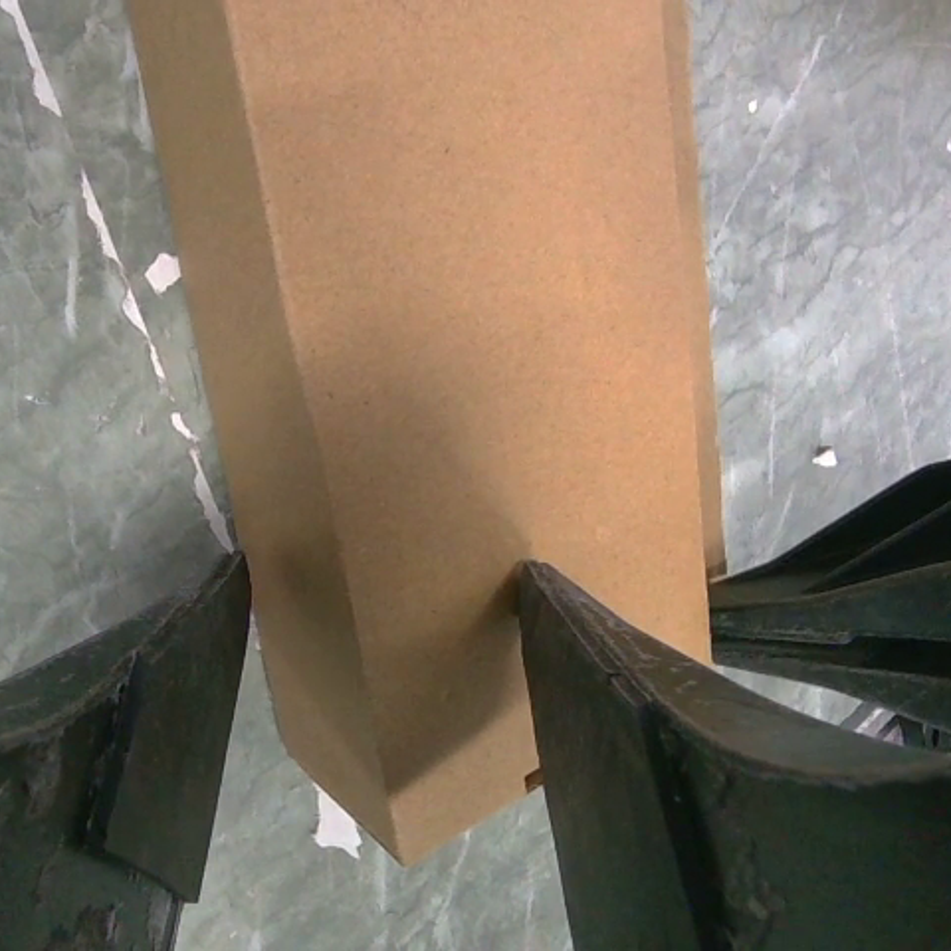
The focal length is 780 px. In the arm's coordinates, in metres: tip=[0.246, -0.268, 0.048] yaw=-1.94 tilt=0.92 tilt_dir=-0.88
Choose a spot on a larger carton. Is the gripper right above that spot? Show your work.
Larger carton: pixel (434, 199)
Going straight down, the gripper lands at: (396, 578)
Error right in the picture ≈ -0.003 m
Error up in the picture ≈ 0.068 m
Picture right, in the arm's axes = (cos(yaw), sin(yaw)) = (cos(-1.94), sin(-1.94)) = (-0.361, -0.933)
Picture up, in the arm's axes = (-sin(yaw), cos(yaw)) = (0.933, -0.361)
Move = error right × picture right + error up × picture up = -0.003 × (-0.361, -0.933) + 0.068 × (0.933, -0.361) = (0.065, -0.022) m
Target = tip + move = (0.246, -0.268) + (0.065, -0.022) = (0.311, -0.290) m
Distance to move = √(0.065² + (-0.022)²) = 0.069 m
Lined up (within 0.02 m)? 0.069 ≥ 0.02, so no
